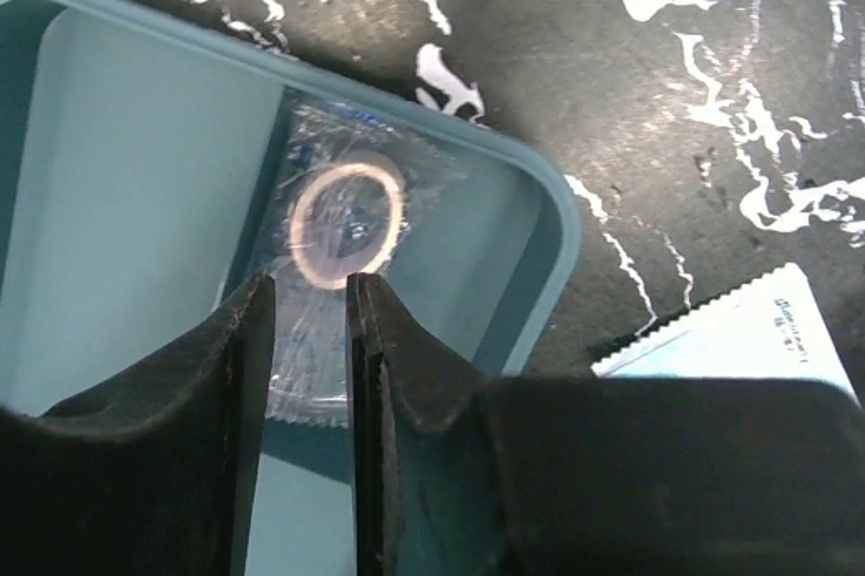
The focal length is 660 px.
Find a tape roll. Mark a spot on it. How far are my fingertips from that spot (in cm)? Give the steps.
Where the fingertips would meet: at (309, 285), depth ≈ 14.9 cm
Tape roll: at (322, 271), depth ≈ 17.9 cm
Ahead = object depth − fingertip depth = 17.9 − 14.9 = 3.0 cm
Right of the fingertips ≈ 0.2 cm
Down from the fingertips ≈ -0.1 cm
Total distance = √(ahead² + right² + down²) = √(3.0² + 0.2² + (-0.1)²) = 3.0 cm
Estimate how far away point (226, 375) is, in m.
0.088
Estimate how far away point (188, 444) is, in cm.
6.3
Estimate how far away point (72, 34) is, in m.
0.178
